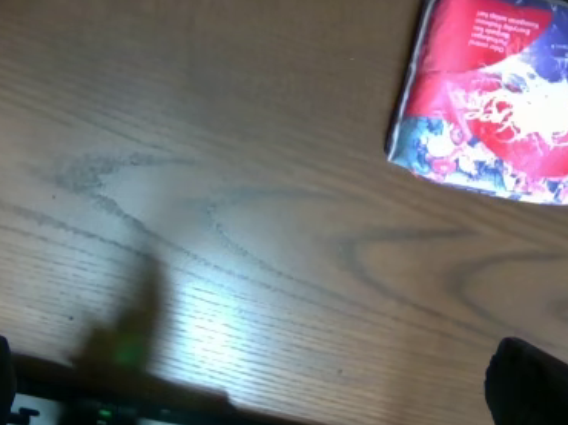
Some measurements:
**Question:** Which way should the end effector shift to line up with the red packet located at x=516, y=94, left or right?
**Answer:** right

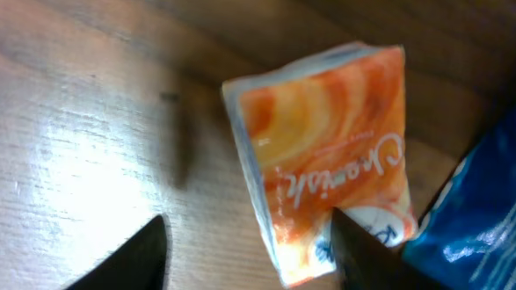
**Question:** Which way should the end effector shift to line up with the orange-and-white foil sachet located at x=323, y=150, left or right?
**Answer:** right

